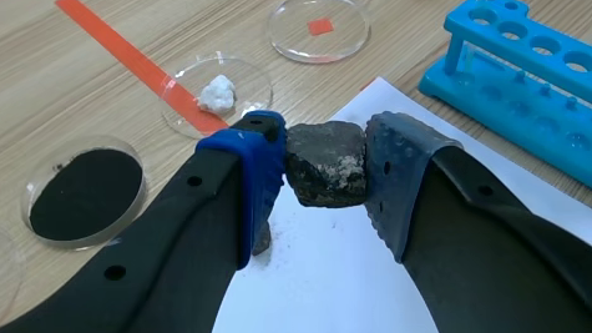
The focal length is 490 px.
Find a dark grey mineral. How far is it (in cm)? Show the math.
Pixel: (324, 157)
Edge pixels: (325, 122), (325, 206)
Size in pixels = 206 − 122 = 84 px
Real size ≈ 2.4 cm
Depth = focal length × real size / size in pixels = 490 × 2.4 / 84 = 14.0 cm
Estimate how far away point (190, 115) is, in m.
0.394
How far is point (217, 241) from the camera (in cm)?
10.3
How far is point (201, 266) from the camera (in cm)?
9.4
